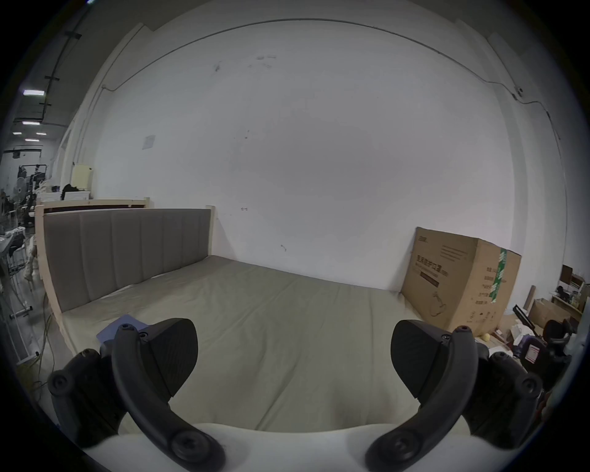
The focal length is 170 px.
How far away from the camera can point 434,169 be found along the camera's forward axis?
972 mm

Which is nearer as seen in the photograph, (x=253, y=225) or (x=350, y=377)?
(x=350, y=377)

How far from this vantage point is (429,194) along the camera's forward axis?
1.006 m

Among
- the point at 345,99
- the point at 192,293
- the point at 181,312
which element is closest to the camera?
the point at 181,312

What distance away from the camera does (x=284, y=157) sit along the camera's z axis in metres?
1.139

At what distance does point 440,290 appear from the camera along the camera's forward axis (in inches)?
26.52

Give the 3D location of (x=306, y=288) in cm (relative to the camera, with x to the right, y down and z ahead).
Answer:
(6.5, 30.2, 99.5)

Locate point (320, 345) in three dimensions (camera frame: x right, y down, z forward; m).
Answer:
(0.084, 0.375, 0.521)

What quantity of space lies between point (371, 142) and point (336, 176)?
37.2cm

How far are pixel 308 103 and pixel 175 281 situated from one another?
57.07 inches

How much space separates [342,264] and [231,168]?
1079 mm

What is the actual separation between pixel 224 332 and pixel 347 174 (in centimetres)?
111.6

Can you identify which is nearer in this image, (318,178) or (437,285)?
(437,285)

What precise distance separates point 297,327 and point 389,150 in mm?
1227

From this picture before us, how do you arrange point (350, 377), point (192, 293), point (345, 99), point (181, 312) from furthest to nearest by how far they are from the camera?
point (345, 99) > point (192, 293) > point (181, 312) > point (350, 377)

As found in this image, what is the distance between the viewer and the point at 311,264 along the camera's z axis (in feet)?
3.949

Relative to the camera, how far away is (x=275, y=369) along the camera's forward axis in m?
0.395

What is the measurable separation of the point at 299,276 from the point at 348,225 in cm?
47.5

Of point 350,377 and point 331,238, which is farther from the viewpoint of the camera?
point 331,238

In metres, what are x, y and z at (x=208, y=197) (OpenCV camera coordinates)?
(-0.693, -0.311, 1.260)

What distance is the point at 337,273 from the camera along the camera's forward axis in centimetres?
118.3

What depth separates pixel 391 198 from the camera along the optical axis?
106.5 centimetres

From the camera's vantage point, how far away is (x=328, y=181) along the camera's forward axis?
1118mm
